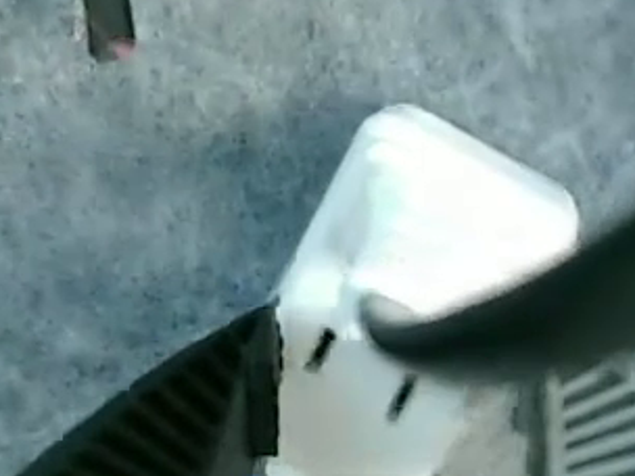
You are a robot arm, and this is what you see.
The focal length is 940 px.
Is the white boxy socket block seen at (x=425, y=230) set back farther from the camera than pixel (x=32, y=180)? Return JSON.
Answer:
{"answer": false}
